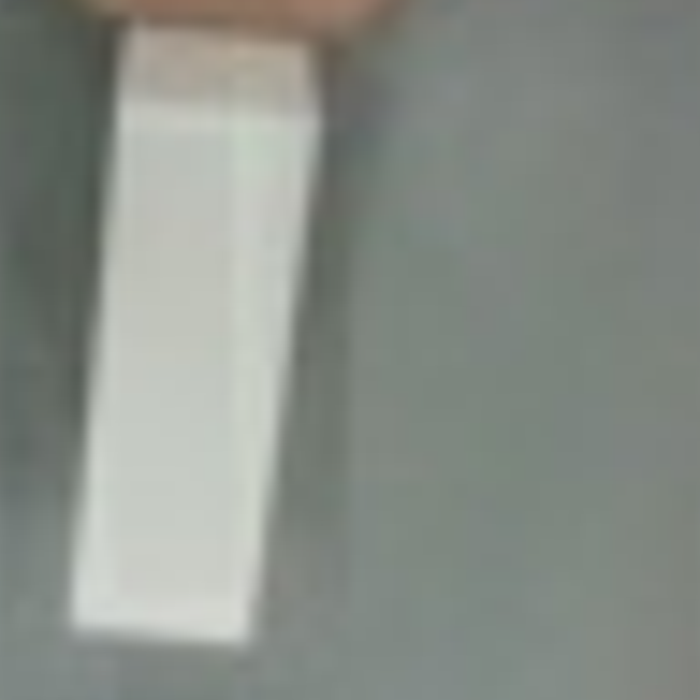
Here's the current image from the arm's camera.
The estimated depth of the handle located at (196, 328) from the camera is 22 centimeters.
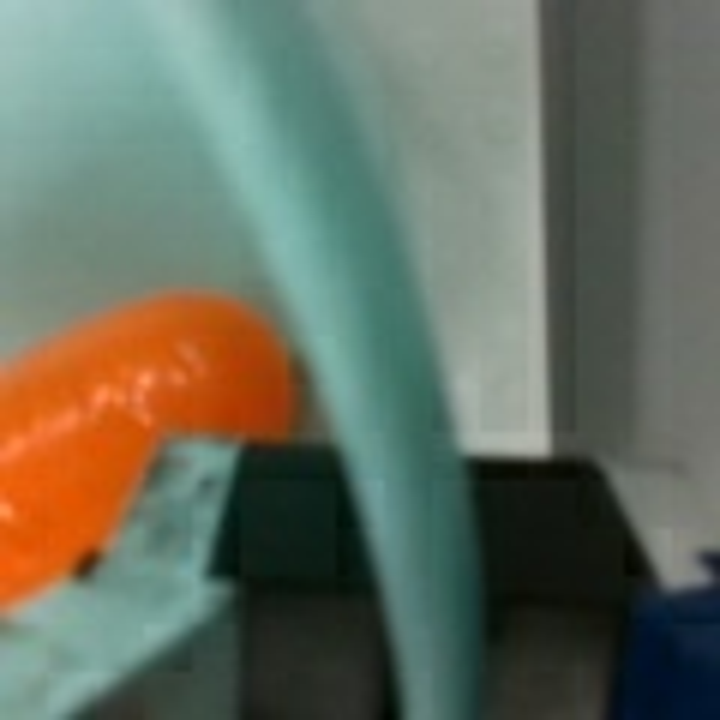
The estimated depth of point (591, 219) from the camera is 11 centimeters.
